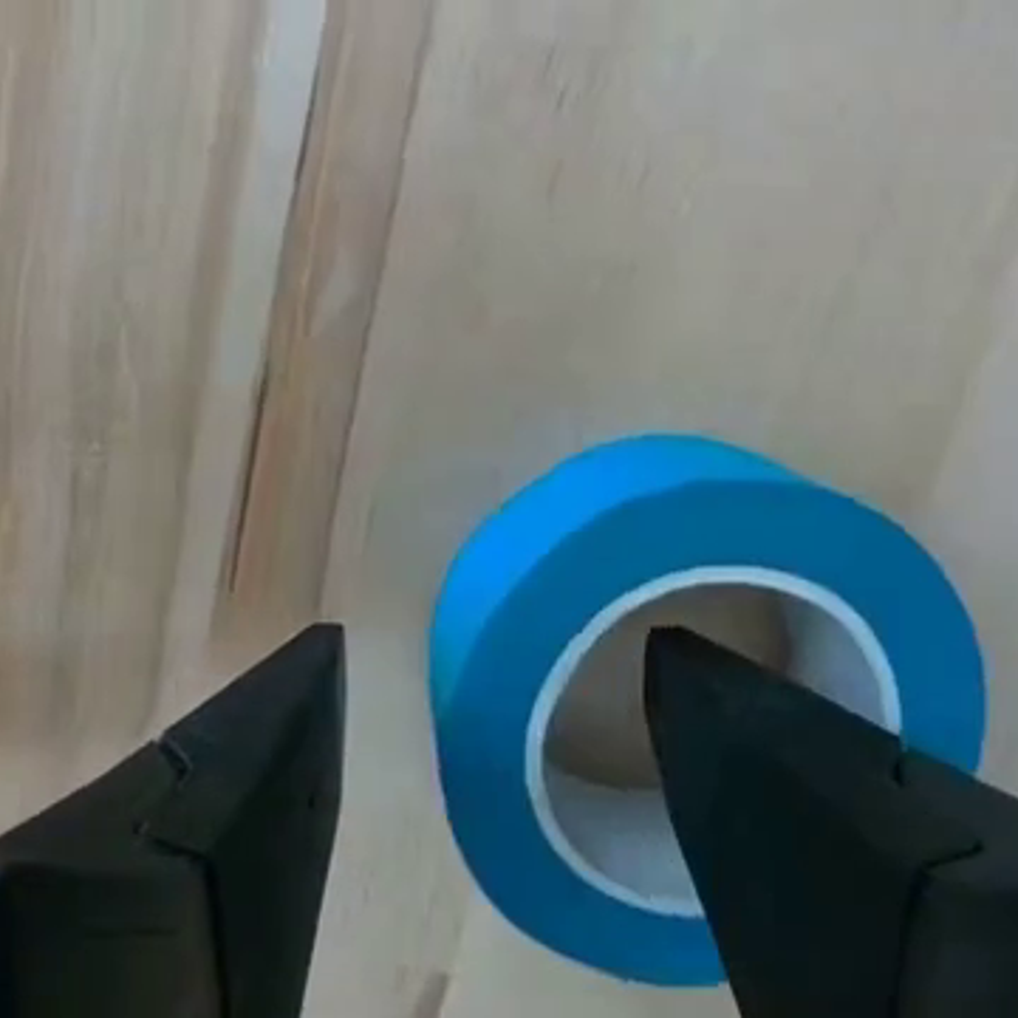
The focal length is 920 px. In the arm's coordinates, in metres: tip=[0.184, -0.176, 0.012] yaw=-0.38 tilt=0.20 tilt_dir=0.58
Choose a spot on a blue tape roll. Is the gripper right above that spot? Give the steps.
Blue tape roll: at (487, 665)
Going straight down, the gripper lands at: (493, 677)
Offset right in the picture ≈ -0.002 m
Offset up in the picture ≈ 0.005 m
Picture right, in the arm's axes = (cos(yaw), sin(yaw)) = (cos(-0.38), sin(-0.38)) = (0.929, -0.371)
Picture up, in the arm's axes = (-sin(yaw), cos(yaw)) = (0.371, 0.929)
Move = offset right × picture right + offset up × picture up = -0.002 × (0.929, -0.371) + 0.005 × (0.371, 0.929) = (0.000, 0.005) m
Goal = tip + move = (0.184, -0.176) + (0.000, 0.005) = (0.184, -0.171) m
Length of the move = √(0.000² + 0.005²) = 0.005 m
Lined up (within 0.02 m)? 0.005 < 0.02, so yes
